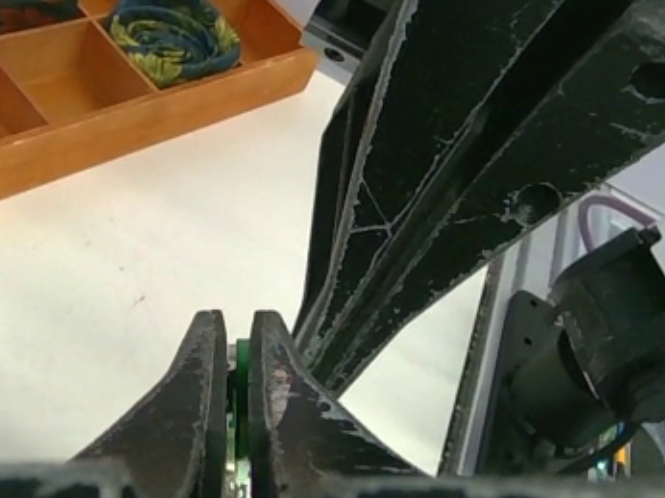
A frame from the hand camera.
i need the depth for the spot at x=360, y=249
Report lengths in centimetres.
Estimated at 15.3 cm.
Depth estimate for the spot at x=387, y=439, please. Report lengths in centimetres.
The spot at x=387, y=439 sits about 45.9 cm away.
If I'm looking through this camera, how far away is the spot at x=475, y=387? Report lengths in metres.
Somewhere near 0.513 m.
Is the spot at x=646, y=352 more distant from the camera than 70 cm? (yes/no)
No
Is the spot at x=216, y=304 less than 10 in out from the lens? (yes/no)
No
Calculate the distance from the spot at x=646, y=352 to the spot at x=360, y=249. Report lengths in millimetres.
Around 293 mm, point to point.
